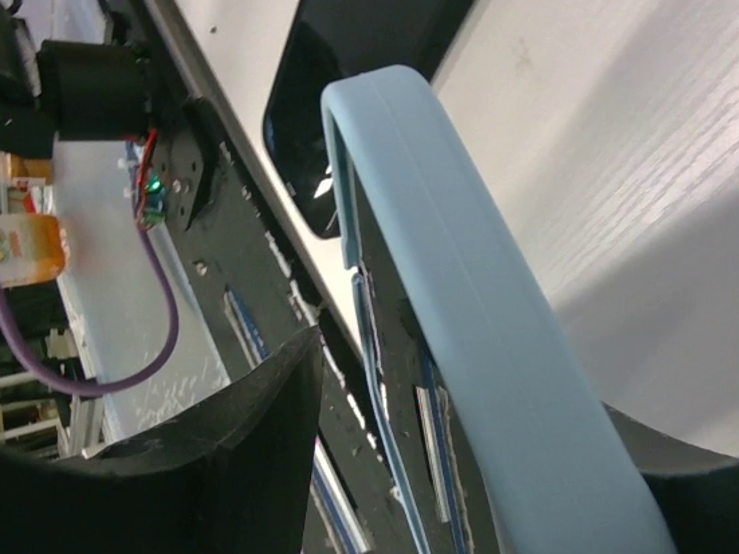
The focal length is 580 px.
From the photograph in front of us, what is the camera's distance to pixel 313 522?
31.4cm

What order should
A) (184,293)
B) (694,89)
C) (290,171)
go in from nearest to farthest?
(694,89), (290,171), (184,293)

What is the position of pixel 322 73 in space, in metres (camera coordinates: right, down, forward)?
(-0.018, -0.081, 0.231)

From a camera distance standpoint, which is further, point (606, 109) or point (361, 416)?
point (361, 416)

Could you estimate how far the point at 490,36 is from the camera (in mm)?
172

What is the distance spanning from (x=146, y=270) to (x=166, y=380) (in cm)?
9.4

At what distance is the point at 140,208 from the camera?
423 mm

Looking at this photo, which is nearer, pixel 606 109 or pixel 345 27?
pixel 606 109

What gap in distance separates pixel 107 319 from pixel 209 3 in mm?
422

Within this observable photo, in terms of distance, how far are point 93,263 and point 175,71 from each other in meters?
0.359

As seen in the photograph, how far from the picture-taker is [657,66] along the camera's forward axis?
13.4cm

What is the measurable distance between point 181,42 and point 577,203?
11.95 inches

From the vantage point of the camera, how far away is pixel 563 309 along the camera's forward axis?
6.52 inches

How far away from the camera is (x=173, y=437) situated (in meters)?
0.081

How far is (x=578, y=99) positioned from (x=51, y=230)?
29.39 inches

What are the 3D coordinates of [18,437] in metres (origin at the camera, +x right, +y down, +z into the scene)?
(-2.053, 0.945, 3.526)

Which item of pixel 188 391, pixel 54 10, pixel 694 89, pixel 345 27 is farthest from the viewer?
pixel 54 10

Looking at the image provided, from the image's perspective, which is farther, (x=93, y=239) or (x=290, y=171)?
(x=93, y=239)

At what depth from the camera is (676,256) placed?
0.137 m

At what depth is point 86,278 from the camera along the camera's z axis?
27.79 inches

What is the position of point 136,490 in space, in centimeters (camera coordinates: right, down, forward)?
(-1.9, 1.7, 4.8)

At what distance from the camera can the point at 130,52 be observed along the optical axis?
38.1 centimetres

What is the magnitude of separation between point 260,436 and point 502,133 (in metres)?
0.124
